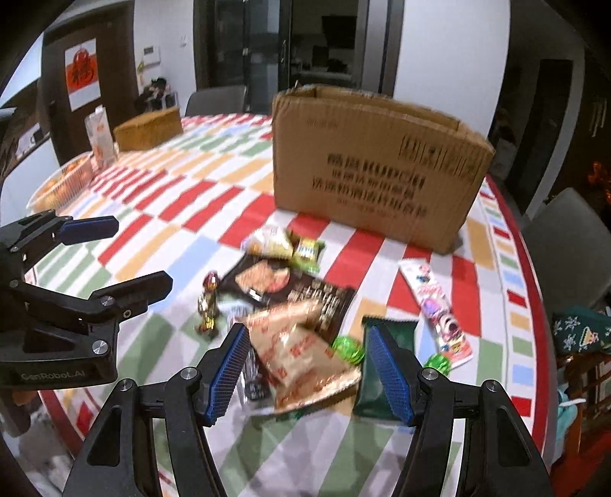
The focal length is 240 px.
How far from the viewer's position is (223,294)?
22.0 centimetres

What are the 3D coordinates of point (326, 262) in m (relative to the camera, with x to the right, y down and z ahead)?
(0.019, -0.001, 0.253)

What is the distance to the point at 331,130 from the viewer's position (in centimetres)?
20.4

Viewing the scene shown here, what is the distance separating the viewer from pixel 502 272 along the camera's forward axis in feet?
0.829

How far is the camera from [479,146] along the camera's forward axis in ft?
0.506

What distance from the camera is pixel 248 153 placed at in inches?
17.53

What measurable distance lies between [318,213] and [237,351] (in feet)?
0.729

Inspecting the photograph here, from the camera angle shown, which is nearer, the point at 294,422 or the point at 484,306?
the point at 294,422

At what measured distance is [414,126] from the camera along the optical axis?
0.170 meters

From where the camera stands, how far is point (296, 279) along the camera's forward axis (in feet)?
0.711

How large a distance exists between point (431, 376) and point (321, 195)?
0.233m

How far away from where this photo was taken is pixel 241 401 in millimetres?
143

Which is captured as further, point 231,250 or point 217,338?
point 231,250

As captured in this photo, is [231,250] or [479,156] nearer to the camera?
[479,156]

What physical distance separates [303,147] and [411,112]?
0.184 metres

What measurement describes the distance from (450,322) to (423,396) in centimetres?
15.9

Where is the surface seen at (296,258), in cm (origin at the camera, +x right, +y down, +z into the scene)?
(-1.2, -0.5, 24.3)

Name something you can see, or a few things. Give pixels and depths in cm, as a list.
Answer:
- dark green pack (403, 339): 18.4 cm
- open cardboard box (378, 168): 21.6 cm
- tan bag (302, 356): 14.7 cm
- long pink packet (435, 306): 20.5 cm
- black cracker pack (290, 291): 20.8 cm
